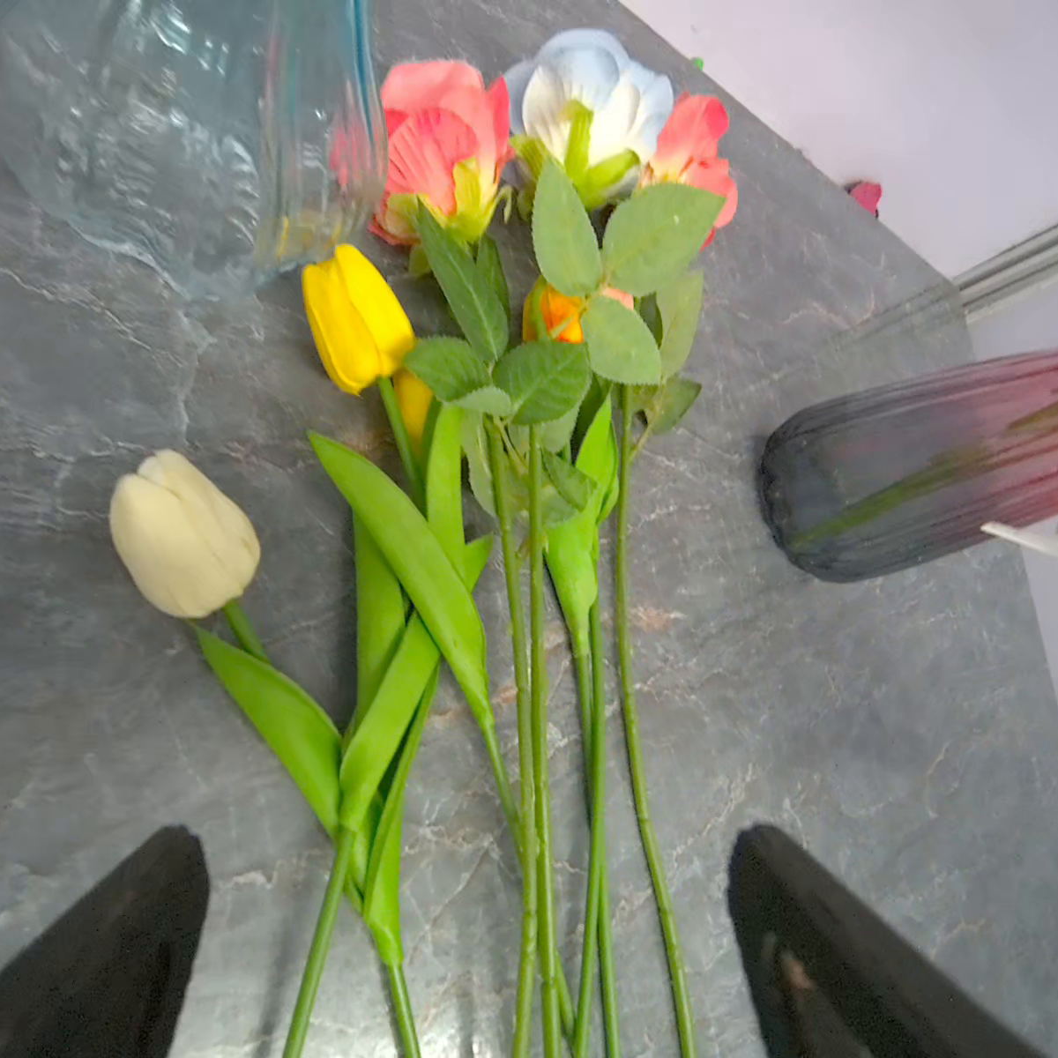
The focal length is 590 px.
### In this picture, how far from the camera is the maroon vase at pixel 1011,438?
About 11.0 in from the camera.

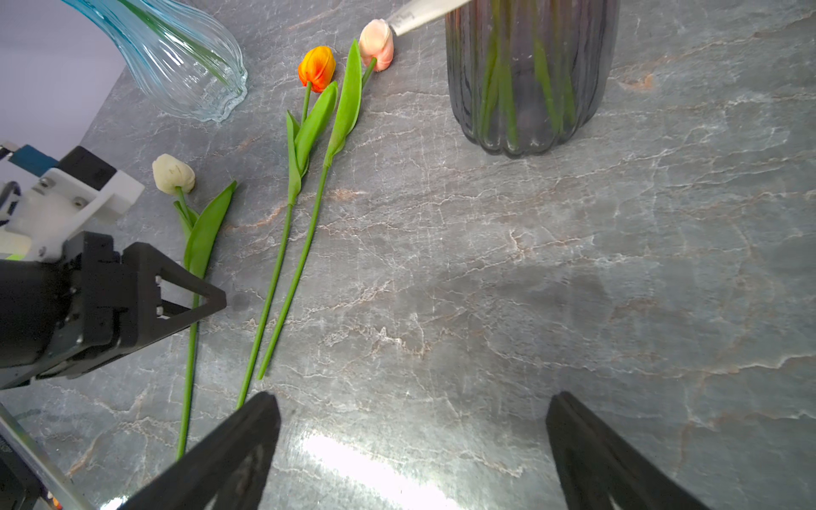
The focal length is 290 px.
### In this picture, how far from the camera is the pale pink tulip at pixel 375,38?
About 10.8 in from the camera.

